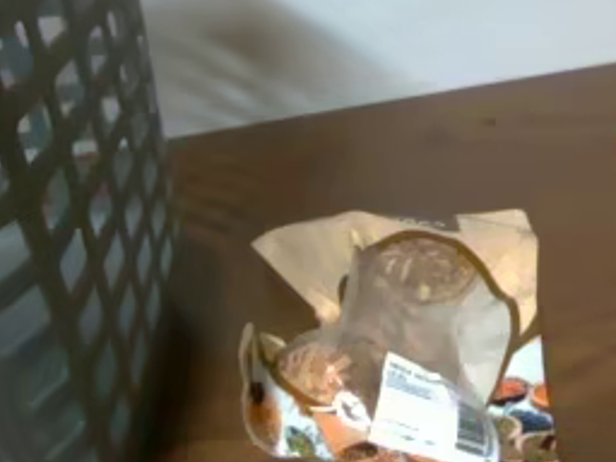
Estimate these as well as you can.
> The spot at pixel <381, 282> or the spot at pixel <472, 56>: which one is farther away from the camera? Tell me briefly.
The spot at pixel <472, 56>.
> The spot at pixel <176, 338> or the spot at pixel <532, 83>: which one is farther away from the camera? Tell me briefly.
The spot at pixel <532, 83>.
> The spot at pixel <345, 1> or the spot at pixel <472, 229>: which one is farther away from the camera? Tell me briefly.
The spot at pixel <345, 1>.
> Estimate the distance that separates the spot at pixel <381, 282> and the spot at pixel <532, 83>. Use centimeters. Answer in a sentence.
It's about 31.7 centimeters.
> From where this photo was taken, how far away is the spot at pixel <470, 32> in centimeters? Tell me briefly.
Somewhere near 60.3 centimeters.
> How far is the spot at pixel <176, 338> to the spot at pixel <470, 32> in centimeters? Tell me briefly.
Estimated: 34.3 centimeters.
